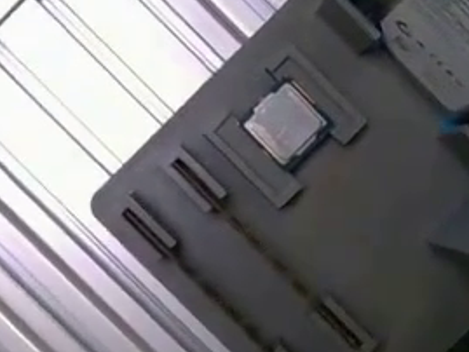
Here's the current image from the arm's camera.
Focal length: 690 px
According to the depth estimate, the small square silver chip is thirty-five centimetres from the camera.
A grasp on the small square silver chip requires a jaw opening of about three centimetres.
